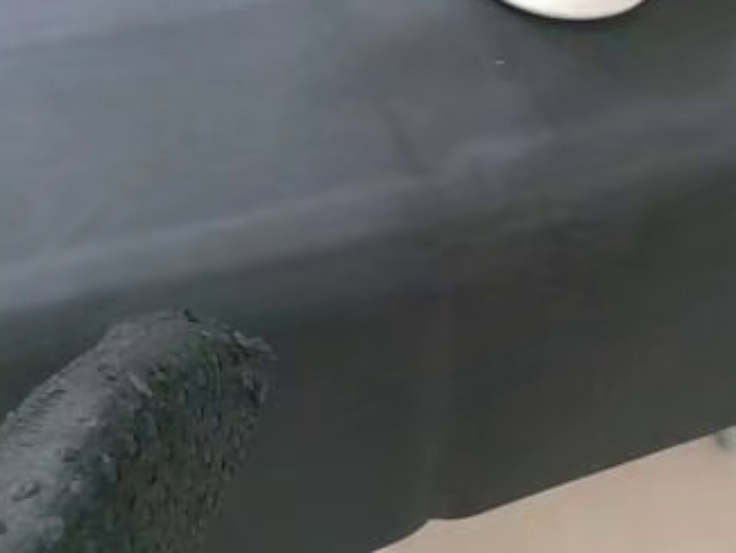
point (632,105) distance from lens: 22.7 cm
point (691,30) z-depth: 24.4 cm
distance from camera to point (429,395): 22.4 cm
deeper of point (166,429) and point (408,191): Point (408,191)
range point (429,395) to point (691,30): 12.2 cm
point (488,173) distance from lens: 21.2 cm
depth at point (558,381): 23.7 cm
